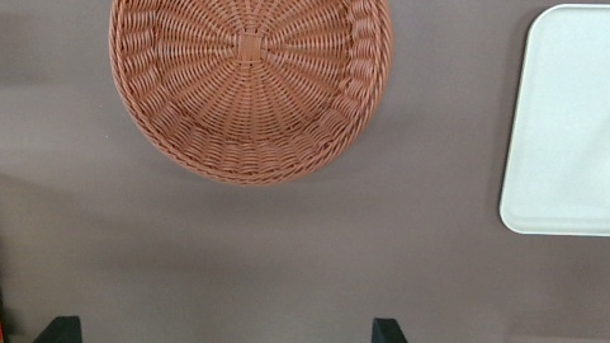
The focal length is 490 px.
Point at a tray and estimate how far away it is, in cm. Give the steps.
Pixel: (568, 111)
Endpoints: (584, 5), (584, 235)
Size in the image = 235 - 5 = 230 px
Real size ≈ 27.1 cm
Depth = focal length × real size / size in the image = 490 × 27.1 / 230 = 57.7 cm
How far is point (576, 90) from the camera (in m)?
0.55
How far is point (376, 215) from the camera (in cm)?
61.3
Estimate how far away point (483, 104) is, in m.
0.56
